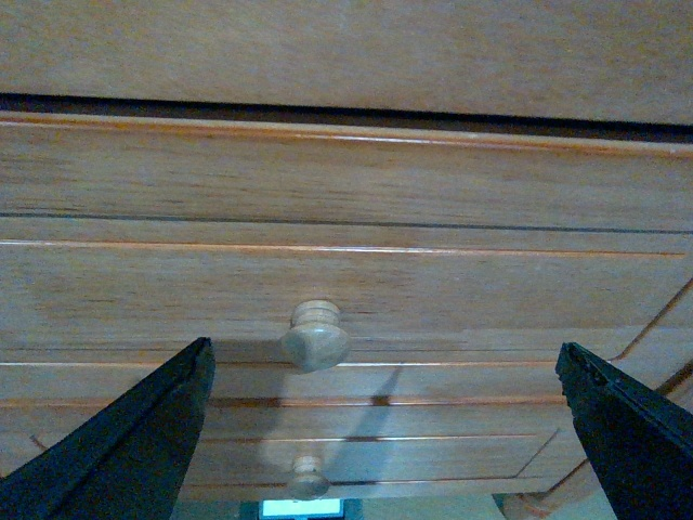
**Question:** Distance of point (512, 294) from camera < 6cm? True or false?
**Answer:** False

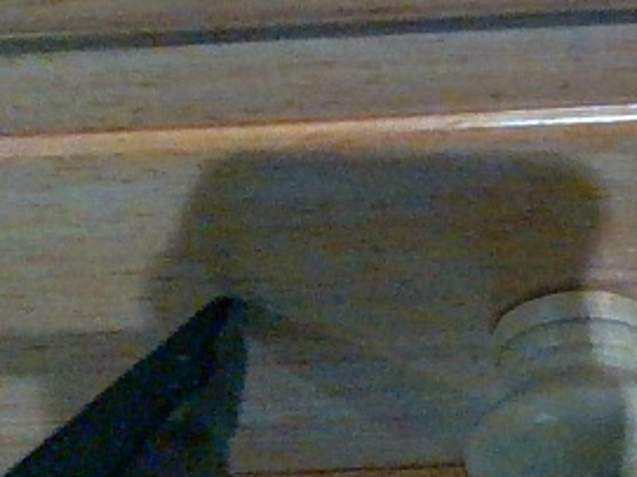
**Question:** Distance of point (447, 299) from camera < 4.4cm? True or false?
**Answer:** False

